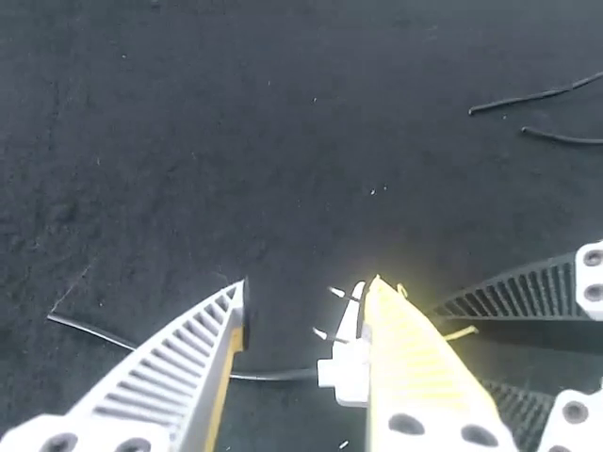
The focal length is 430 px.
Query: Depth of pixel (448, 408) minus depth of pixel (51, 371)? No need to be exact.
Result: Approximately -0.13 metres.
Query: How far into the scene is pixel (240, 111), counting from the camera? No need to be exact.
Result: Approximately 0.30 metres.
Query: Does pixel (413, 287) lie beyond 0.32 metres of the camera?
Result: Nope.
